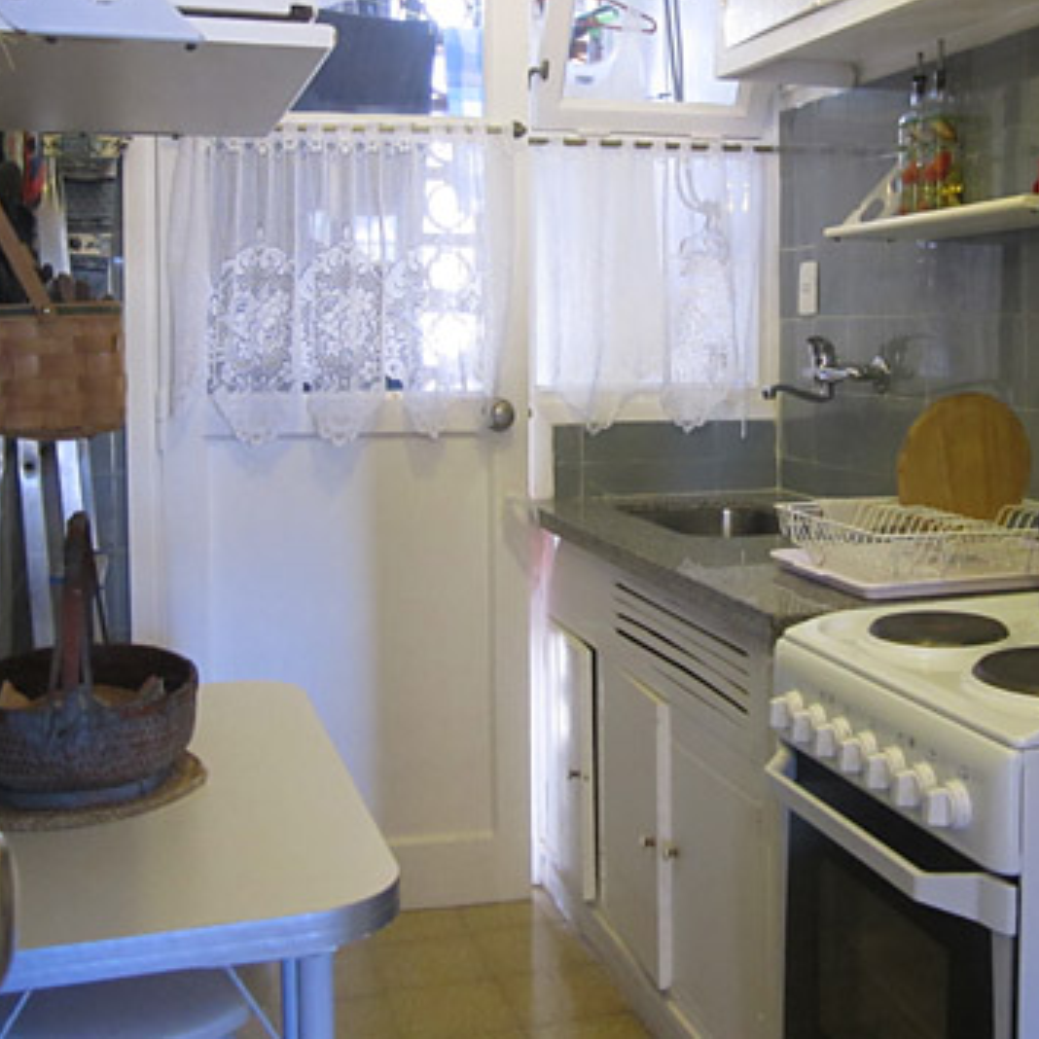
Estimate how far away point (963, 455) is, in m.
2.34
